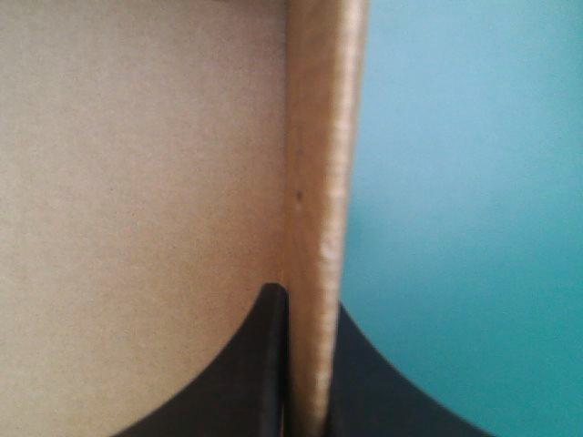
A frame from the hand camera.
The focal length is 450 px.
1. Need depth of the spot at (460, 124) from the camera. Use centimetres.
approx. 18.0 cm
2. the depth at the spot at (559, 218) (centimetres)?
approx. 19.3 cm
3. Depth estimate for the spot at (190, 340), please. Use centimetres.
approx. 17.5 cm
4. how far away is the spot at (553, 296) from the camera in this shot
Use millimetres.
approx. 199 mm
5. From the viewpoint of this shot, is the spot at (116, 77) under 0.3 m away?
yes
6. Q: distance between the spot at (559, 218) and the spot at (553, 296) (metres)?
approx. 0.035 m
